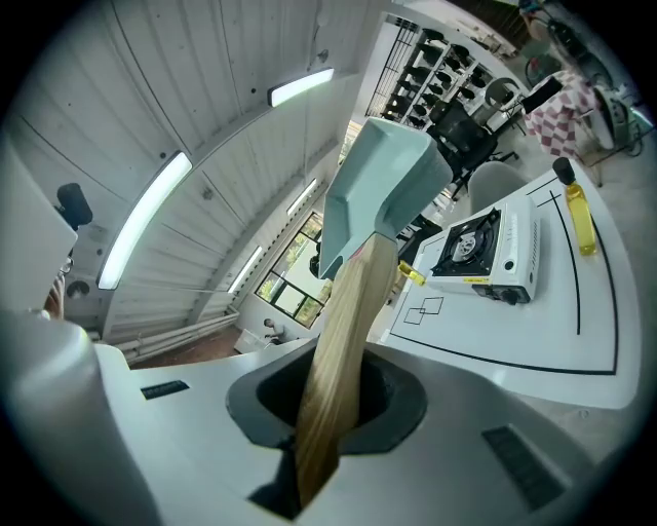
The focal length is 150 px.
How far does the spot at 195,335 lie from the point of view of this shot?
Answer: 2.3 m, roughly.
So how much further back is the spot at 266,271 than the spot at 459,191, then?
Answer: It's 2.5 m deeper.
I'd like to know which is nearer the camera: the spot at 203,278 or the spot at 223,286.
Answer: The spot at 203,278 is closer to the camera.
